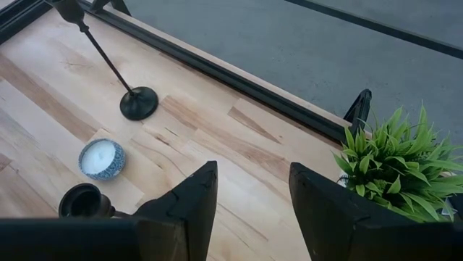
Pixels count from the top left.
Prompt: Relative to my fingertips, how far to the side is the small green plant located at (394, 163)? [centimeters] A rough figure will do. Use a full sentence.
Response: The lateral move that lines the hand up with the small green plant located at (394, 163) is 14 cm right.

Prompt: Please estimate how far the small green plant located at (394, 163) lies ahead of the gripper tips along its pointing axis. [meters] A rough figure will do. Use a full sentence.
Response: The forward distance from the fingertips along the gripper's axis to the small green plant located at (394, 163) is 0.09 m.

